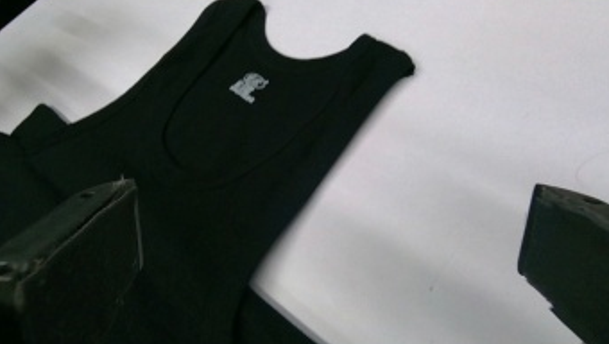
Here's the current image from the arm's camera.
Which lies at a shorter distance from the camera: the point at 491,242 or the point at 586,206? point at 586,206
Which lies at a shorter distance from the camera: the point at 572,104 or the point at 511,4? point at 572,104
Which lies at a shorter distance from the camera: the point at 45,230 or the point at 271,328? point at 45,230
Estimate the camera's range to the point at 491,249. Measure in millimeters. 198
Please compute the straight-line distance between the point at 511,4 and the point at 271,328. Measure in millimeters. 269
